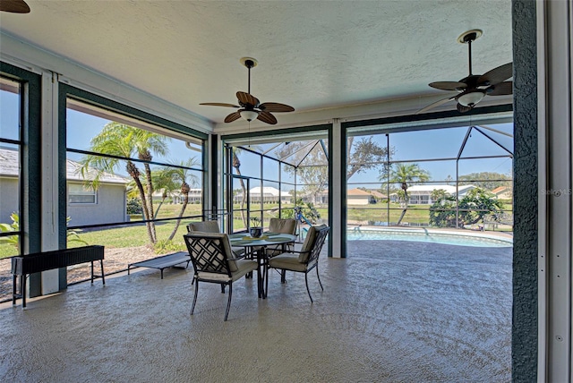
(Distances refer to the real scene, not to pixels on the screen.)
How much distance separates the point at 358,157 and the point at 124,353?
818cm

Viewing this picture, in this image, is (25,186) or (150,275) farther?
(150,275)

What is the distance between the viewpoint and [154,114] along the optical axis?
5184mm

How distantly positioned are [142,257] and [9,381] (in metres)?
3.44

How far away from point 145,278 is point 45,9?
3620 millimetres

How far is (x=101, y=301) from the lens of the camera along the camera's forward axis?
131 inches

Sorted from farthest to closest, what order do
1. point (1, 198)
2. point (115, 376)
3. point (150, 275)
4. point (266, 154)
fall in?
1. point (266, 154)
2. point (150, 275)
3. point (1, 198)
4. point (115, 376)

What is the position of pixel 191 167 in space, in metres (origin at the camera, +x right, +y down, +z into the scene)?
(-2.25, -0.56, 6.31)

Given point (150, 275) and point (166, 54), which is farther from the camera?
point (150, 275)

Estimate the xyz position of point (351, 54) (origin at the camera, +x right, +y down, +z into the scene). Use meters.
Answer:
(0.86, -1.81, 3.52)

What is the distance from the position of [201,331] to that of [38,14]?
143 inches

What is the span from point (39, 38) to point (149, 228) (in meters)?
3.32

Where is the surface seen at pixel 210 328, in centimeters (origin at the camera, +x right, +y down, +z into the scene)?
(-74, 135, 262)

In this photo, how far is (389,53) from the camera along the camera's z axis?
138 inches

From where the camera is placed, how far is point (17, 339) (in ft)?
7.92

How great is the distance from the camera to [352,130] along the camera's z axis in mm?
5848

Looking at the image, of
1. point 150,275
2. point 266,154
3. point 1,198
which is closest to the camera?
point 1,198

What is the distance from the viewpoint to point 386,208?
8570 millimetres

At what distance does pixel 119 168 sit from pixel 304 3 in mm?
4036

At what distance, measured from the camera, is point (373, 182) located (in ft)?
27.9

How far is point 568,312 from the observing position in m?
0.61

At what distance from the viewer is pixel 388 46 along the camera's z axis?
10.9 feet

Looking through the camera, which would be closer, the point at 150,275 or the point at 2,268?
the point at 2,268
